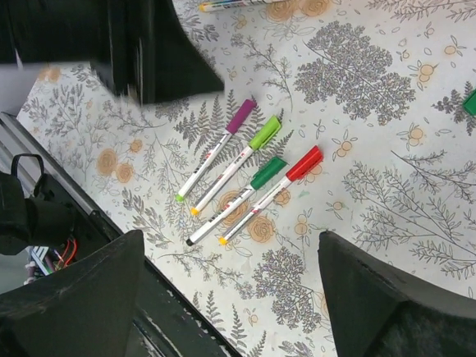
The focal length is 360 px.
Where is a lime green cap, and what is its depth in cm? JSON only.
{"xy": [272, 126], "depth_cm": 37.4}
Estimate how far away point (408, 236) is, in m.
0.305
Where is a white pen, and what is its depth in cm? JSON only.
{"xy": [248, 106], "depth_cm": 39.4}
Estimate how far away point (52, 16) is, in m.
0.221
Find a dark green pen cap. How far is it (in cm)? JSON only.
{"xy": [276, 163], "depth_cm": 36.5}
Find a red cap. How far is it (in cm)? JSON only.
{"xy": [313, 157], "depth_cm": 34.7}
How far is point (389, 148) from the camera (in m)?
0.324
